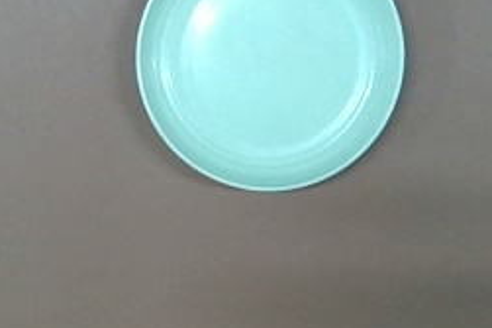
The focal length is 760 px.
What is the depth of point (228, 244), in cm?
60.8
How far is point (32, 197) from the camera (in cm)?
60.9
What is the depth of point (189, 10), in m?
0.583
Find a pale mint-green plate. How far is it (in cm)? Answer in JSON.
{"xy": [271, 36], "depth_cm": 58.4}
